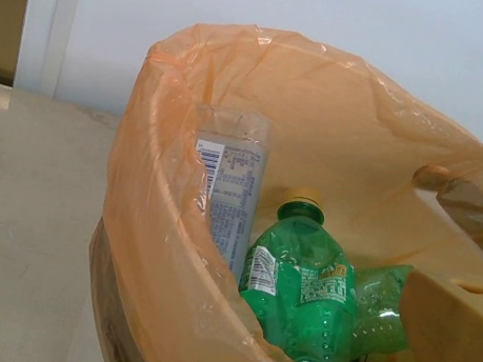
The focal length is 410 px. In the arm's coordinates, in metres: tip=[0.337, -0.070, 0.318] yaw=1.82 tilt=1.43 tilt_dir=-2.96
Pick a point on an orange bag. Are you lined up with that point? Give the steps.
Orange bag: at (354, 138)
Going straight down, the gripper lands at: (170, 323)
Offset right in the image ≈ 0.148 m
Offset up in the image ≈ 0.195 m
Image right, in the arm's axes = (cos(yaw), sin(yaw)) = (cos(1.82), sin(1.82)) = (-0.247, 0.969)
Image up, in the arm's axes = (-sin(yaw), cos(yaw)) = (-0.969, -0.247)
Move = offset right × image right + offset up × image up = 0.148 × (-0.247, 0.969) + 0.195 × (-0.969, -0.247) = (-0.226, 0.095) m
Goal = tip + move = (0.337, -0.070) + (-0.226, 0.095) = (0.111, 0.025) m
Distance to move = √((-0.226)² + 0.095²) = 0.245 m
Lined up (within 0.02 m)? 0.245 ≥ 0.02, so no
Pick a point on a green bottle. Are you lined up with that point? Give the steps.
Green bottle: at (379, 330)
Going straight down, the gripper lands at: (170, 323)
Offset right in the image ≈ 0.175 m
Offset up in the image ≈ 0.086 m
Image right, in the arm's axes = (cos(yaw), sin(yaw)) = (cos(1.82), sin(1.82)) = (-0.247, 0.969)
Image up, in the arm's axes = (-sin(yaw), cos(yaw)) = (-0.969, -0.247)
Move = offset right × image right + offset up × image up = 0.175 × (-0.247, 0.969) + 0.086 × (-0.969, -0.247) = (-0.127, 0.148) m
Goal = tip + move = (0.337, -0.070) + (-0.127, 0.148) = (0.210, 0.078) m
Distance to move = √((-0.127)² + 0.148²) = 0.195 m
Lined up (within 0.02 m)? 0.195 ≥ 0.02, so no
